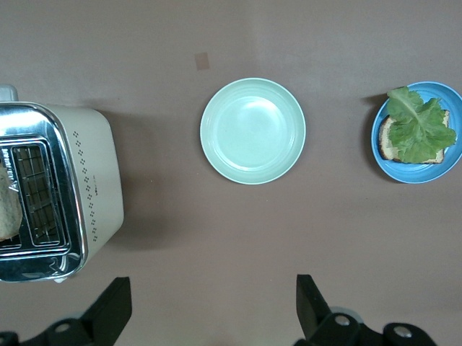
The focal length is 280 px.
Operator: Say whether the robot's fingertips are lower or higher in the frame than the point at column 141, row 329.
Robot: The robot's fingertips are higher in the frame.
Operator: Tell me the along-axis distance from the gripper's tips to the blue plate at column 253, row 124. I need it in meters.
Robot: 0.388 m or so.
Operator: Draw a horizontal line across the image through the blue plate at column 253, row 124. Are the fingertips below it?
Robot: Yes.
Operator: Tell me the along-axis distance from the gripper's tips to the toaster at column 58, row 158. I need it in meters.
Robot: 0.206 m or so.
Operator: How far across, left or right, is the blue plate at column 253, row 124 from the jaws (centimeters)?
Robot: Probably 4.8 cm right.
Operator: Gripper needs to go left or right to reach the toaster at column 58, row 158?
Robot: Confirmed: left.
